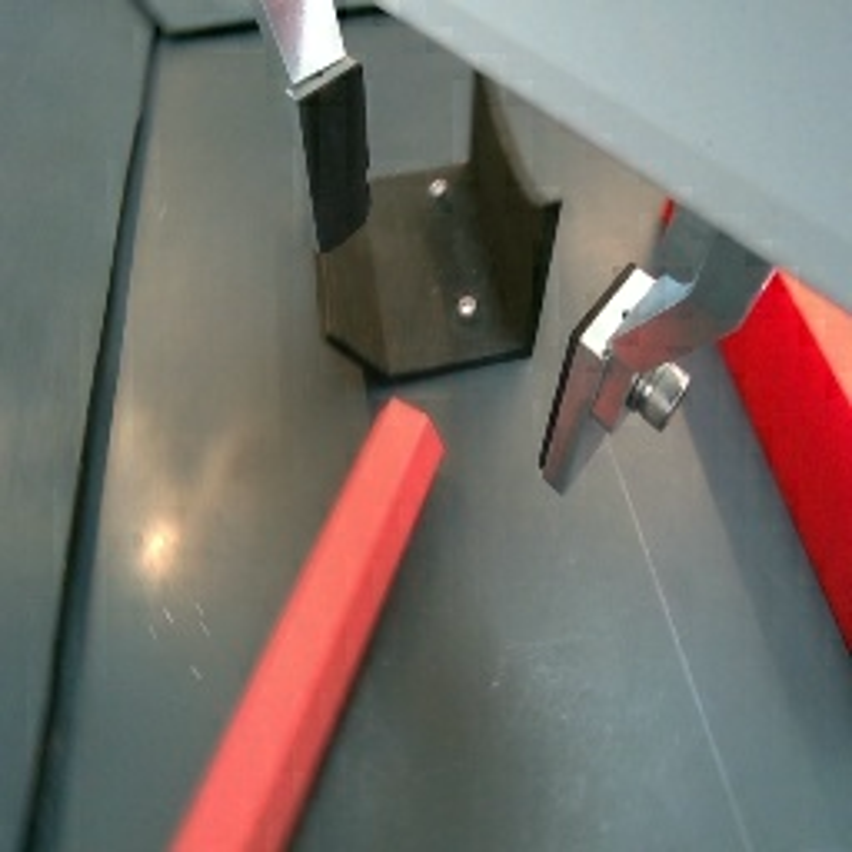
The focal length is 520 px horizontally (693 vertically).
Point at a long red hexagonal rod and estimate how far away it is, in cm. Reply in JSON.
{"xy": [254, 793], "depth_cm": 16.4}
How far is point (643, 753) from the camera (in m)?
0.19
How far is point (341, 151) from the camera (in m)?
0.17
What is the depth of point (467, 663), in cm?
20.9
